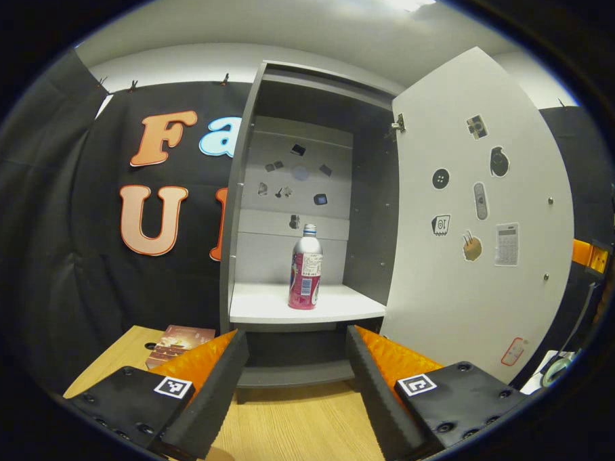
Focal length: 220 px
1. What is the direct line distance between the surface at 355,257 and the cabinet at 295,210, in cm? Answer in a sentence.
It comes to 24.9 centimetres.
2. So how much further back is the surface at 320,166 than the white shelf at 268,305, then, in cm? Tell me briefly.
26.4 centimetres behind.
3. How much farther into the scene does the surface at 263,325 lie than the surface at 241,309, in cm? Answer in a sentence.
The surface at 263,325 is 25.5 centimetres farther back.
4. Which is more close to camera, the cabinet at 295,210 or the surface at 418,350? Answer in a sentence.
Pretty sure it's the surface at 418,350.
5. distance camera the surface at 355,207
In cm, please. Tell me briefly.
69.6 centimetres or so.
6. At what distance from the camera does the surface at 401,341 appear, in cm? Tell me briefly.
About 36.8 centimetres.
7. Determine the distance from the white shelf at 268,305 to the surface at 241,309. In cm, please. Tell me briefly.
roughly 6.9 centimetres
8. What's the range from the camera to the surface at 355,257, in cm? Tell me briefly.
Approximately 66.0 centimetres.
